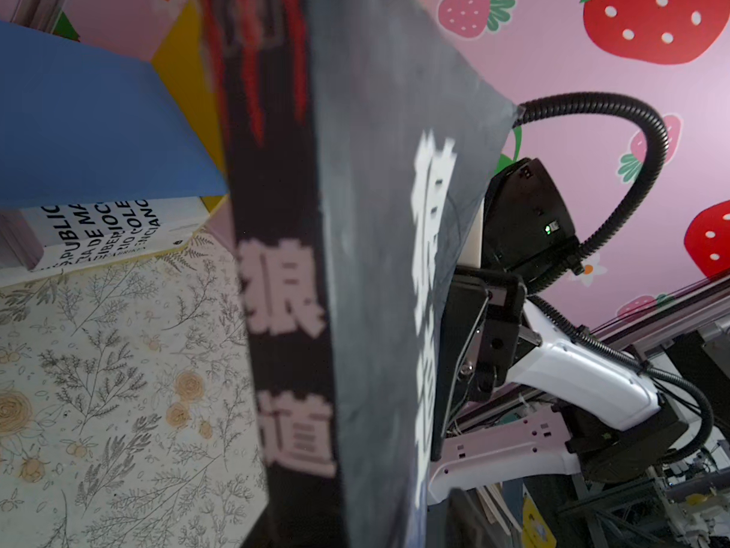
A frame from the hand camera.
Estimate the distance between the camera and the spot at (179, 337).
Depth: 0.545 m.
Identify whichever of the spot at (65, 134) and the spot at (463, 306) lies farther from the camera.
The spot at (65, 134) is the more distant one.
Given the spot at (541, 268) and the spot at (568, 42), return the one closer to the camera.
The spot at (541, 268) is in front.
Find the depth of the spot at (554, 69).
Estimated at 0.550 m.
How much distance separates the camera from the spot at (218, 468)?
The camera is 0.490 m from the spot at (218, 468).
